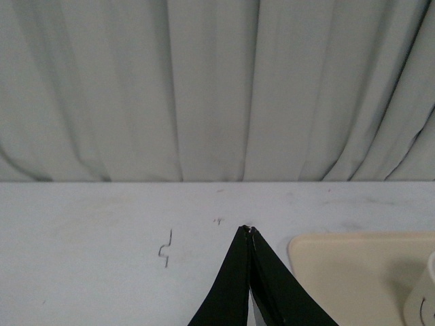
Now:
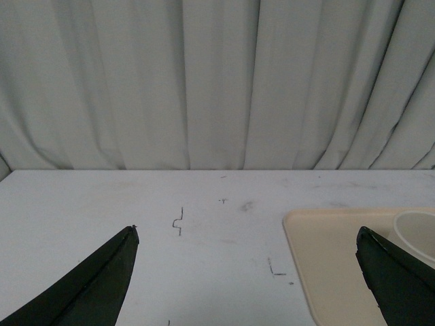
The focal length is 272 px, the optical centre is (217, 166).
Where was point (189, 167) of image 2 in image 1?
[181, 179]
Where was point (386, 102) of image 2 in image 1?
[410, 106]
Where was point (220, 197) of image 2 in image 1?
[215, 216]
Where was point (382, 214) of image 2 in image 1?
[403, 239]
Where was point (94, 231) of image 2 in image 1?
[68, 260]
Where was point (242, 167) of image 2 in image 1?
[242, 179]
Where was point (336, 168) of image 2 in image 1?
[348, 179]
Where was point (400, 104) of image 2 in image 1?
[427, 109]
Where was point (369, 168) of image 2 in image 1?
[386, 179]
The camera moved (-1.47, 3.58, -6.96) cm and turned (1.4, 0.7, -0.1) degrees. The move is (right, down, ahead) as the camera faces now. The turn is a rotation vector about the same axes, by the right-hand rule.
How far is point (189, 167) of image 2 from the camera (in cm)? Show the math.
Match in image 1: (181, 179)
Lens distortion: small
Without the rotation = (181, 179) rotated by (-1.4, -0.7, 0.1) degrees = (178, 186)
Parallax in y = 186 - 167 = 19 px
Pixels from centre = 186 - 166 = 20 px
Depth = (focal length * move down - pixels from centre * move ahead) / parallax = (272 * 3.58 - 20 * (-6.96)) / 19 = (973.76 - (-139.2)) / 19 = 1112.96 / 19 = 58.6 cm
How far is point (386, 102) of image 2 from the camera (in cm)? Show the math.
Match in image 1: (410, 106)
Lens distortion: small
Without the rotation = (410, 106) rotated by (-1.4, -0.7, 0.1) degrees = (404, 114)
Parallax in x = 404 - 386 = 18 px
Pixels from centre = 404 - 217 = 187 px
Depth = (focal length * move right - pixels from centre * move ahead) / parallax = (272 * (-1.47) - 187 * (-6.96)) / 18 = (-399.84 - (-1301.52)) / 18 = 901.68 / 18 = 50.1 cm
